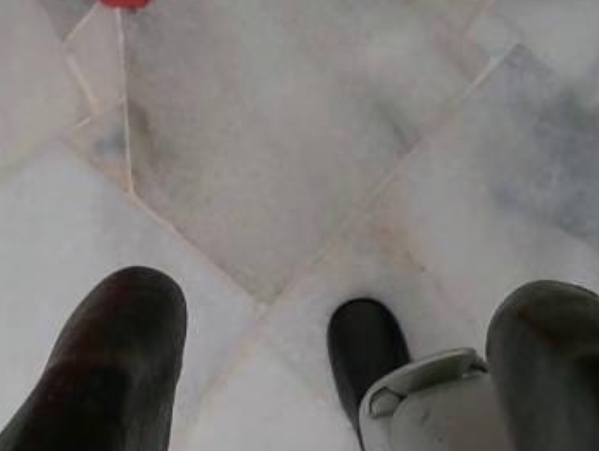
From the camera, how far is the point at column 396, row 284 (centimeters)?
65.5 cm

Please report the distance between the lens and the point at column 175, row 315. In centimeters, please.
9.9 cm

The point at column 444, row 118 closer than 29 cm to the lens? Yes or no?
no

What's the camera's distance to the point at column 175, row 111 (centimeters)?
68.5 cm

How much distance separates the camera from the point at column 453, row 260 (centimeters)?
65.4 cm

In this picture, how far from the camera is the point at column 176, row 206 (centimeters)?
67.5 cm

